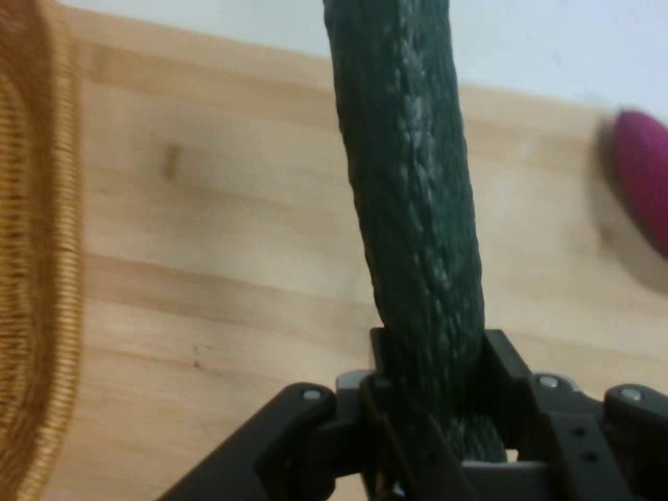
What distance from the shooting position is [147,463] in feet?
1.071

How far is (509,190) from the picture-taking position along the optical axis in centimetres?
36.4

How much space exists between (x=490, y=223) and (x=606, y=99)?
0.106 metres

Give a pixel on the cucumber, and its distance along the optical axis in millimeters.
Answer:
(412,209), 151 millimeters

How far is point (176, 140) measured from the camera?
0.358 m

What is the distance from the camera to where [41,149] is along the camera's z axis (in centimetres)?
33.6

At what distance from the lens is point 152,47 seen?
368 millimetres

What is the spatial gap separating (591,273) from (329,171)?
0.520ft

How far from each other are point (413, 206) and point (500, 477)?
6.7 cm

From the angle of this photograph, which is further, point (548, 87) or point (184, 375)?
point (548, 87)

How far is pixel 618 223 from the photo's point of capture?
1.194 ft

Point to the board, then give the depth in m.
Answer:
[209,262], 0.346 m

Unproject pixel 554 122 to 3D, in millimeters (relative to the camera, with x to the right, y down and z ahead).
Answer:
(129, -75, 373)

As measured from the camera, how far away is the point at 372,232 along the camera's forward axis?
158 millimetres

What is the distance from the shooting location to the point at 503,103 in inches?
14.69

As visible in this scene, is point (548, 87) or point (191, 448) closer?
point (191, 448)

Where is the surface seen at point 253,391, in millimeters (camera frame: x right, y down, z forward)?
(-43, 76, 335)

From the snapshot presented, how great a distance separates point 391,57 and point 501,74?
0.252 meters
